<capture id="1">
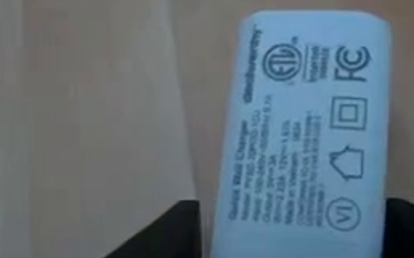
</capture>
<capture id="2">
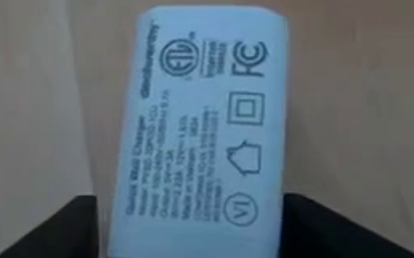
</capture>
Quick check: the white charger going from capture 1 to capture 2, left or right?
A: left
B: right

A

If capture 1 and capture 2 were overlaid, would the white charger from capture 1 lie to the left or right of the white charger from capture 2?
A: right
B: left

A

